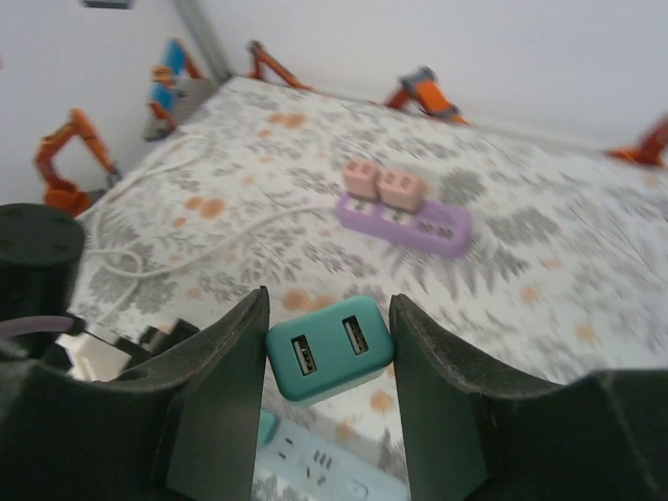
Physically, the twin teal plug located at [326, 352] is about 37 mm in length.
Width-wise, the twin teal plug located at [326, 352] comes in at 26 mm.
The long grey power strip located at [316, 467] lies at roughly 344 mm from the camera.
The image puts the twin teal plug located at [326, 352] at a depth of 125 mm.
